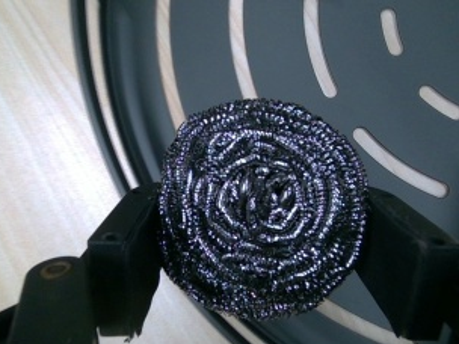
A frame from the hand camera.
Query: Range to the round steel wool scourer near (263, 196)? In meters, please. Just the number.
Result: 0.067
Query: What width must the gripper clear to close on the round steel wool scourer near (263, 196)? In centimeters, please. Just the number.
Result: 4.4
